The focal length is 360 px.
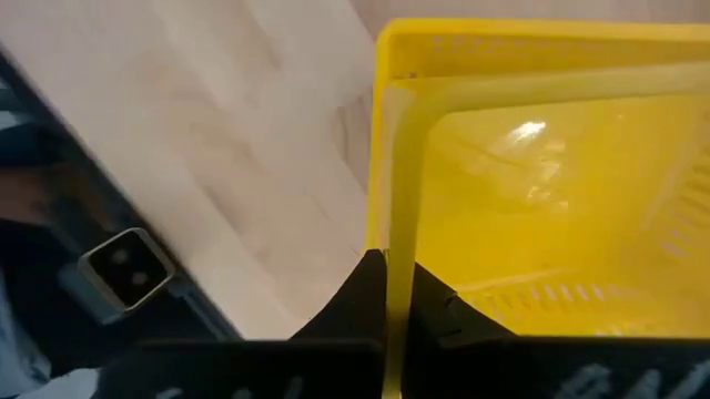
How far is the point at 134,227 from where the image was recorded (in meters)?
0.238

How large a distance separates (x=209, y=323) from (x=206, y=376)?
26.7cm

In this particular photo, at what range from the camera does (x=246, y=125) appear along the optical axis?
0.671 ft

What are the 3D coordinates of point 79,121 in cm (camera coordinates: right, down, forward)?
(-17.7, -5.2, 22.9)

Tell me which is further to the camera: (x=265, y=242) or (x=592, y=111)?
(x=265, y=242)

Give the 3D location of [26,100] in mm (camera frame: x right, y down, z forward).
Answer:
(-213, -66, 232)

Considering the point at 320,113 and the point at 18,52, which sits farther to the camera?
the point at 18,52

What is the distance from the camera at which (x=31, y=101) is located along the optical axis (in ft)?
0.759

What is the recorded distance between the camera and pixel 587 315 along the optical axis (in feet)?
0.569

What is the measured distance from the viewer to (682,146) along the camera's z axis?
169 millimetres

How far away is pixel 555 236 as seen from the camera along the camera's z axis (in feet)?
0.619

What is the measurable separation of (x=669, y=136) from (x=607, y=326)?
95 mm

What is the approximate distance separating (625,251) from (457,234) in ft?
0.299

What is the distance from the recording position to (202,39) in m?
0.190

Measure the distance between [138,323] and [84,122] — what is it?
0.158 metres

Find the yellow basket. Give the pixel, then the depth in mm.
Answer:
(499,45), 161 mm

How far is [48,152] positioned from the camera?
23.9 centimetres
